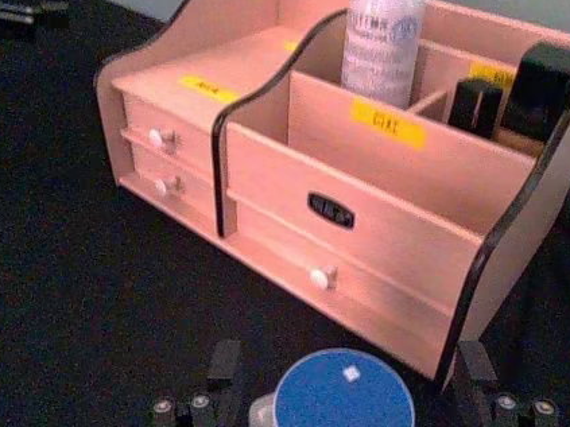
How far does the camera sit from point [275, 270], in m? Estimated at 0.330 meters.
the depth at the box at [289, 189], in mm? It's 295 millimeters away.
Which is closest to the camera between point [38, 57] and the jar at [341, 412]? The closer one is the jar at [341, 412].
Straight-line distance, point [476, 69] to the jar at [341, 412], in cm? Somewhere around 21.6 centimeters.
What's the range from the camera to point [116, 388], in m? Looks like 0.273 meters.
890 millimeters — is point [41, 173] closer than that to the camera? Yes
